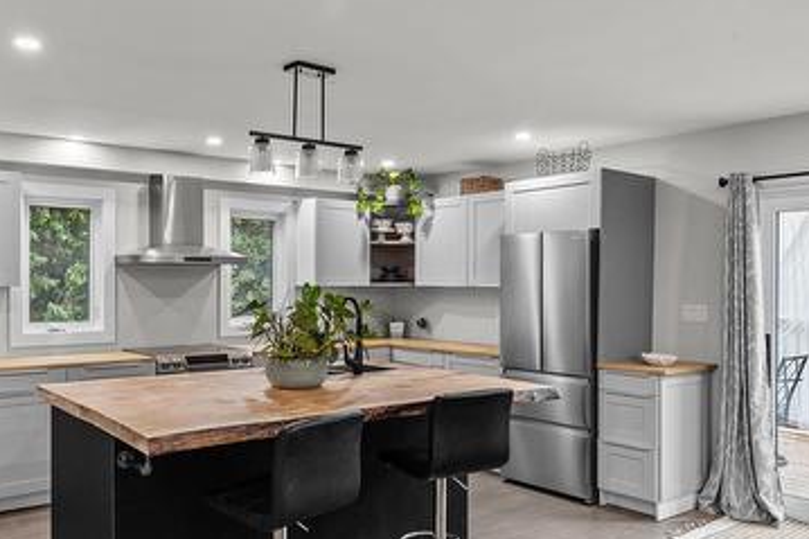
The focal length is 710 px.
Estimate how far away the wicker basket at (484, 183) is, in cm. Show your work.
Edge pixels: (459, 186), (504, 183)
Physical span ≈ 39.2 cm
Apparent span = √((504 - 459)² + (186 - 183)²) = 45 px
Depth = focal length · physical span / apparent span = 710 · 39.2 / 45 = 618.5 cm
